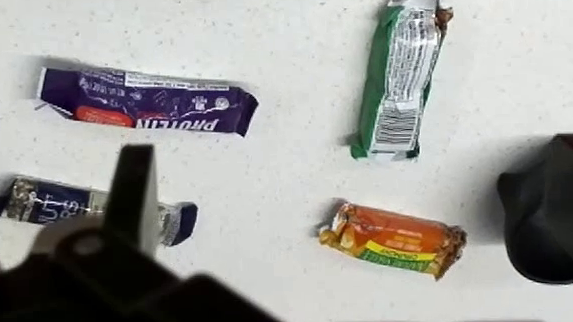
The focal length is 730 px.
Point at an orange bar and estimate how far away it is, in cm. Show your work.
Pixel: (394, 237)
Edge pixels: (384, 265), (398, 213)
Apparent size = sqrt((398 - 384)**2 + (265 - 213)**2) = 54 px
Actual size ~ 4.4 cm
Depth = focal length * actual size / apparent size = 730 * 4.4 / 54 = 59.5 cm
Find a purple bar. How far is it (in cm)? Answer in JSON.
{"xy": [149, 103], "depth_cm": 48.4}
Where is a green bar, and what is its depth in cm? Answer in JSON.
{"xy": [399, 75], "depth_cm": 49.4}
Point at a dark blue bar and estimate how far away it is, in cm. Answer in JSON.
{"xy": [49, 201], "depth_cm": 53.6}
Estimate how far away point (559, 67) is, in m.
0.537
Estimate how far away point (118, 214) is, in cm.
12.7
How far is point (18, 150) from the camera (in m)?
0.521
